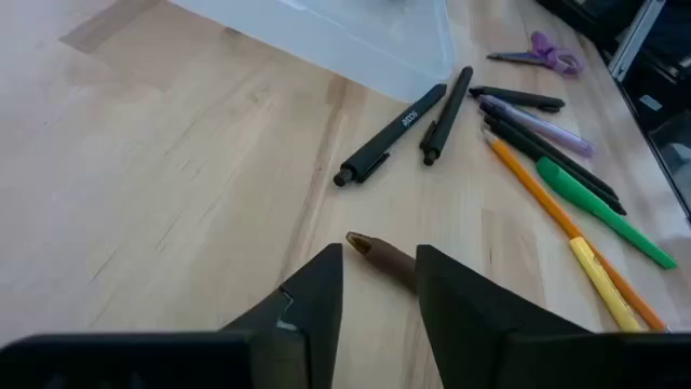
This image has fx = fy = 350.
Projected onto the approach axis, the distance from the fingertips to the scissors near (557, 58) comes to 12.9 in.
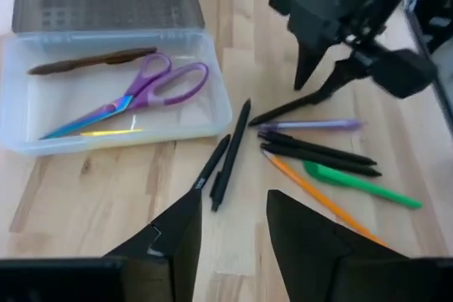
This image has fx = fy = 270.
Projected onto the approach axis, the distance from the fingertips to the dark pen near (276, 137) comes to 7.6 in.
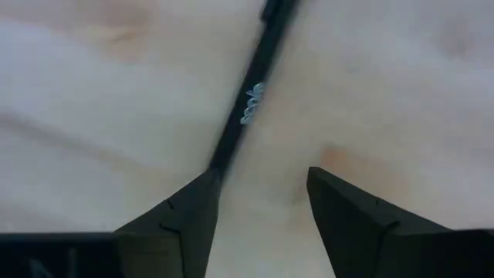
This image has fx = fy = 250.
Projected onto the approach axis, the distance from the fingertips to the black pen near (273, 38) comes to 0.8 in.
